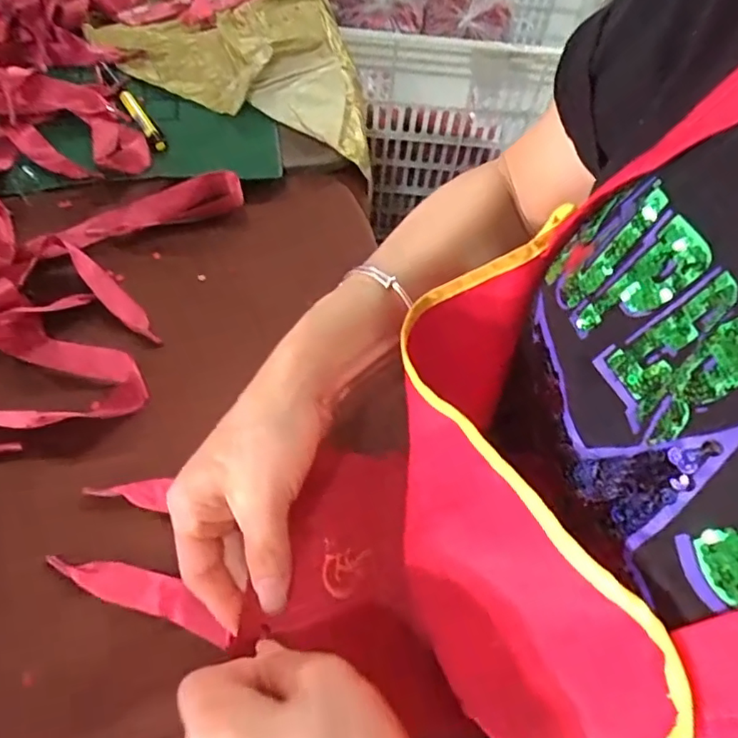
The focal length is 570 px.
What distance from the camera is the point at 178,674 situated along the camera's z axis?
0.956 feet

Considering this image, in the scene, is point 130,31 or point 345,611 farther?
point 130,31

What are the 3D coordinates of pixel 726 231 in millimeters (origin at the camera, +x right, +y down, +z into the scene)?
(100, -38, 157)

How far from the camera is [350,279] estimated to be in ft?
1.001

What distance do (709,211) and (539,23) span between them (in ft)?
4.248

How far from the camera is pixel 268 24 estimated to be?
0.577 meters

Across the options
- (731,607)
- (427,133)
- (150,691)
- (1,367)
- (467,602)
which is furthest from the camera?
(427,133)

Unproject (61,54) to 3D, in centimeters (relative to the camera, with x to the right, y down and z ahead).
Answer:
(-27.8, -28.4, 51.1)

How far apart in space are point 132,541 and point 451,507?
197 millimetres

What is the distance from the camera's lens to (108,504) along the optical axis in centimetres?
33.0

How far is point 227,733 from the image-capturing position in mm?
188

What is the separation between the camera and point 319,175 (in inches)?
19.17

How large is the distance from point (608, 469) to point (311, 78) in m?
0.464

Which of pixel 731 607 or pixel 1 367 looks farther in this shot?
pixel 1 367

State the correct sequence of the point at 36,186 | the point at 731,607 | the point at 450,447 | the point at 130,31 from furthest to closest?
the point at 130,31, the point at 36,186, the point at 450,447, the point at 731,607

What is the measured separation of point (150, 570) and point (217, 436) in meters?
0.104

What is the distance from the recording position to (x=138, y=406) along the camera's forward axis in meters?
0.363

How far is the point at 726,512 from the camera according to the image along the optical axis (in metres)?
0.147

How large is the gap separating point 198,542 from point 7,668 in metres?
0.131

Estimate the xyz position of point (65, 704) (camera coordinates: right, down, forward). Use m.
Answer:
(-0.150, 0.166, 0.285)

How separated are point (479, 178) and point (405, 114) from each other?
2.170ft

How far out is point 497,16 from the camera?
1.120 m

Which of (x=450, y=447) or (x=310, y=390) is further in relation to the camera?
(x=310, y=390)
